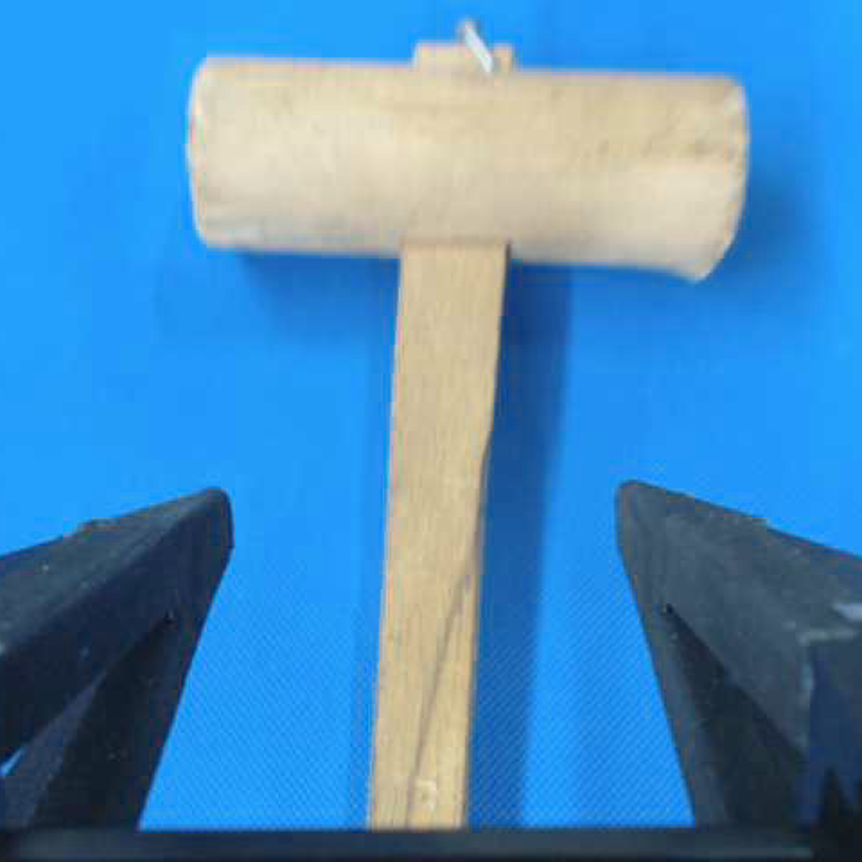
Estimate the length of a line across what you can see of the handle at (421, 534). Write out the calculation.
Real span ≈ 1.9 cm
Opposite edges: (386, 532), (479, 539)
Span in pixels = sqrt((479 - 386)^2 + (539 - 532)^2) = 93 px
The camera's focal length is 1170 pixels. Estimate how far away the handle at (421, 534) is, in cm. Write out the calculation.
Distance = focal length * real span / span in pixels = 1170 * 1.9 / 93 = 23.9 cm
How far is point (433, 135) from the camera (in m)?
0.240
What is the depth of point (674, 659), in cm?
13.5
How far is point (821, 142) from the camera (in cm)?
27.5
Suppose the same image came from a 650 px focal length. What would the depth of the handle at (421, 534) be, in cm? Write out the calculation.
Distance = focal length * real span / span in pixels = 650 * 1.9 / 93 = 13.3 cm
